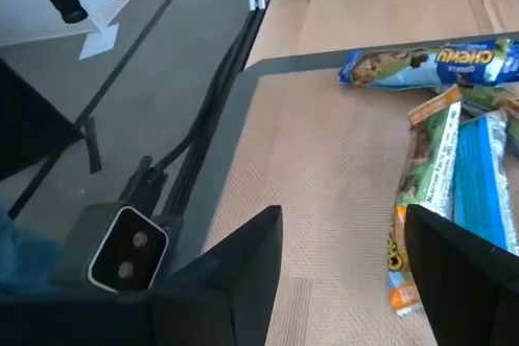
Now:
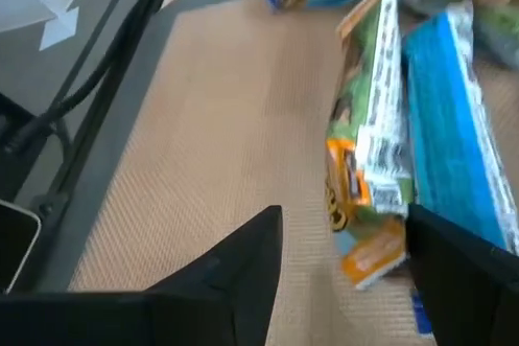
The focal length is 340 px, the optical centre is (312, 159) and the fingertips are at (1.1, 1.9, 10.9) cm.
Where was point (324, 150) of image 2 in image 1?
[390, 212]
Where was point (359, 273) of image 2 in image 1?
[401, 303]
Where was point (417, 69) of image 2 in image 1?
[461, 157]
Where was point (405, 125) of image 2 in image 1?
[452, 204]
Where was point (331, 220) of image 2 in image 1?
[389, 262]
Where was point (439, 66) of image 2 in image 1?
[477, 157]
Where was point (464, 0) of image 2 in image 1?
[499, 110]
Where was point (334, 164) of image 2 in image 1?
[400, 225]
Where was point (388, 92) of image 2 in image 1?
[444, 179]
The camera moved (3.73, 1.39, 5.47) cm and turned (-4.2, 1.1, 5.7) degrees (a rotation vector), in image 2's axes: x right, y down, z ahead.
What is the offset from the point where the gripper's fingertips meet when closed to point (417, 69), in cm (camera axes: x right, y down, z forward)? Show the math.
Same point in image 1: (461, 157)
Lens distortion: small
With the camera's turn undone = (461, 157) rotated by (4.2, -1.1, -5.7) degrees = (452, 118)
Disparity in y = 118 - 69 = 49 px
Pixels from centre = 118 - 159 = -41 px
Depth = (focal length * move down - pixels from centre * move ahead) / disparity = (340 * 1.39 - (-41) * 5.47) / 49 = (472.6 - (-224.27)) / 49 = 696.87 / 49 = 14.2 cm
Right of the camera = (x - centre x) * depth / focal length = (417 - 312) * 14.2 / 340 = 4.4 cm
Down from the camera = (y - centre y) * depth / focal length = (69 - 159) * 14.2 / 340 = -3.8 cm
From the fingertips = (right, down, depth) - fingertips = (4.4, -3.8, 14.2) - (1.1, 1.9, 10.9) = (3.3, -5.7, 3.3) cm
Would the fingertips close on that exact spot? no
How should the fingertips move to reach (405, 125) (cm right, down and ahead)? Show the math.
Same point in image 1: (452, 204)
Lens distortion: small
With the camera's turn undone = (452, 204) rotated by (4.2, -1.1, -5.7) degrees = (446, 165)
Disparity in x = 446 - 405 = 41 px
Pixels from centre = 446 - 312 = 134 px
Depth = (focal length * move right - pixels from centre * move ahead) / disparity = (340 * 3.73 - 134 * 5.47) / 41 = (1268.2 - 732.98) / 41 = 535.22 / 41 = 13.1 cm
Right of the camera = (x - centre x) * depth / focal length = (405 - 312) * 13.1 / 340 = 3.6 cm
Down from the camera = (y - centre y) * depth / focal length = (125 - 159) * 13.1 / 340 = -1.3 cm
From the fingertips = (right, down, depth) - fingertips = (3.6, -1.3, 13.1) - (1.1, 1.9, 10.9) = (2.5, -3.2, 2.2) cm
Would the fingertips close on that exact spot? no
